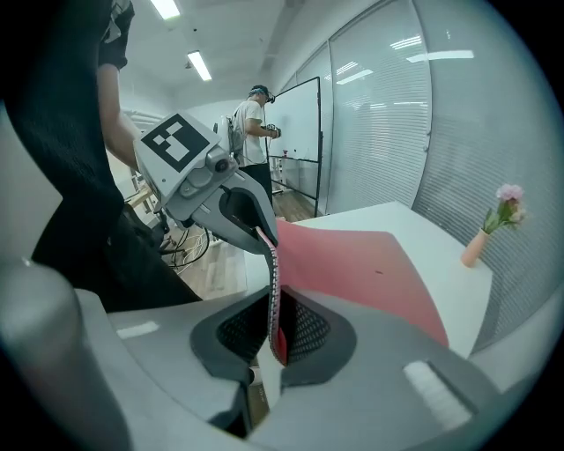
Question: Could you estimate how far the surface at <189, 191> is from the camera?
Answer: About 12.2 cm from the camera.

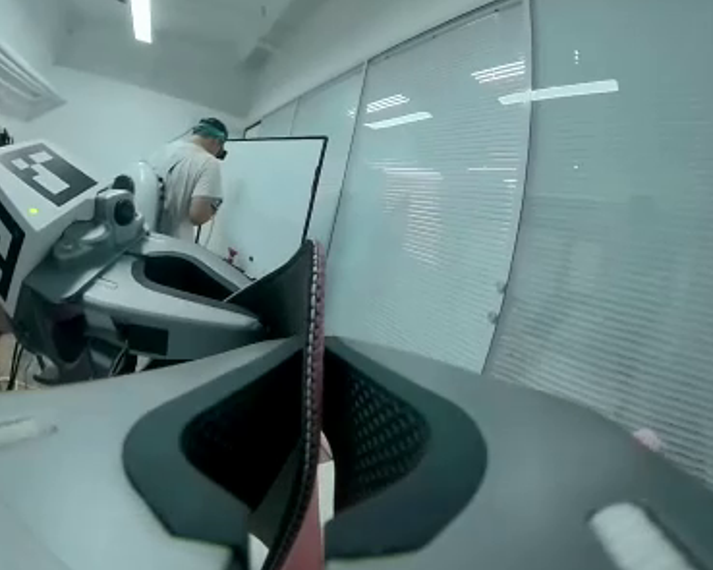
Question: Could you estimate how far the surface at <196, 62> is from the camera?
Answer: About 303.1 cm from the camera.

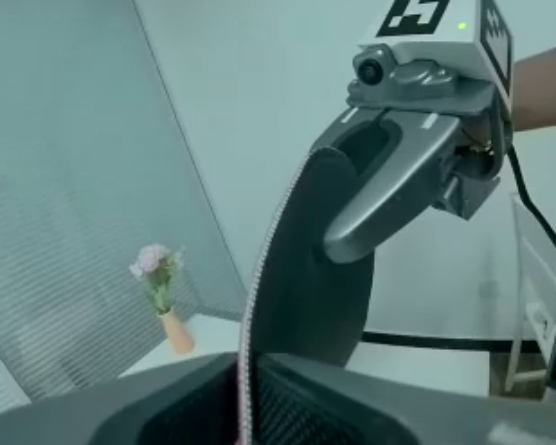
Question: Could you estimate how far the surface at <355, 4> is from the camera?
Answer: About 82.0 cm from the camera.

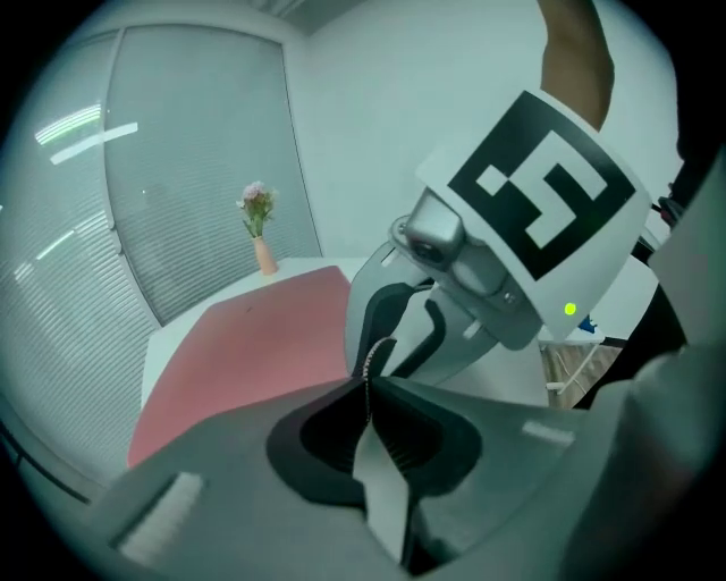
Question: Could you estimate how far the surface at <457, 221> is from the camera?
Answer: About 7.5 cm from the camera.

